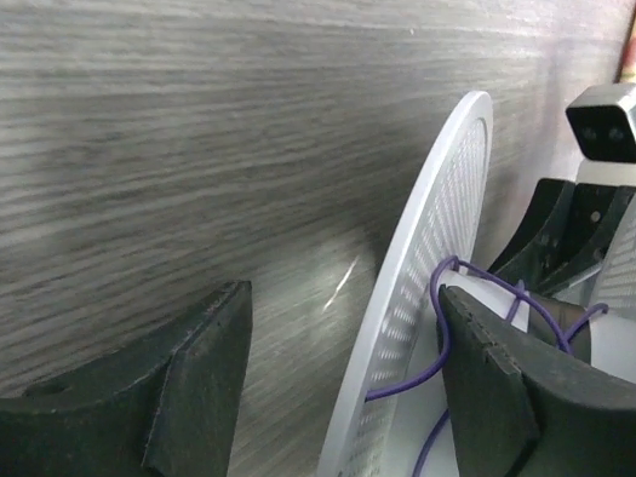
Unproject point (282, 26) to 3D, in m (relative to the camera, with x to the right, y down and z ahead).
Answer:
(-0.009, -0.057, 0.139)

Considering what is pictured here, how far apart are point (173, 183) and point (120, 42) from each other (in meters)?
0.034

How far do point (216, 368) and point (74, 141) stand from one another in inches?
2.14

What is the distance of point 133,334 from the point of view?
0.133 meters

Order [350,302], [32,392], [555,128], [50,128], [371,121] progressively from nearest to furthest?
1. [32,392]
2. [50,128]
3. [371,121]
4. [350,302]
5. [555,128]

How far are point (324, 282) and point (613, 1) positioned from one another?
0.326m

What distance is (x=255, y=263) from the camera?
0.520ft

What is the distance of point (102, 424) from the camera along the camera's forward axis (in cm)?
6.2

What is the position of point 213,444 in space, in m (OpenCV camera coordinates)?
(-0.021, 0.042, 0.109)

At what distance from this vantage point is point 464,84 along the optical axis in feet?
0.738

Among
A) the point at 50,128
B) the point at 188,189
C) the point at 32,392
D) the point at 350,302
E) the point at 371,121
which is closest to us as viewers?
the point at 32,392

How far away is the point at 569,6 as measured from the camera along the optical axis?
29.6 cm

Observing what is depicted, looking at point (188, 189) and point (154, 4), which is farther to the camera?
point (188, 189)

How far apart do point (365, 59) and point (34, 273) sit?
0.114 metres

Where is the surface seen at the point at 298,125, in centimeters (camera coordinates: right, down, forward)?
(-0.5, -3.4, 15.5)

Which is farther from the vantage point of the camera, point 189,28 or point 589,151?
point 589,151

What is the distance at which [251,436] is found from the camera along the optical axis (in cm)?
18.3

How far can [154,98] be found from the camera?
0.387 feet

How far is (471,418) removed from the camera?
0.103m

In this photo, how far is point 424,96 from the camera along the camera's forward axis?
203mm

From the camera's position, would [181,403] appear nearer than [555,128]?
Yes
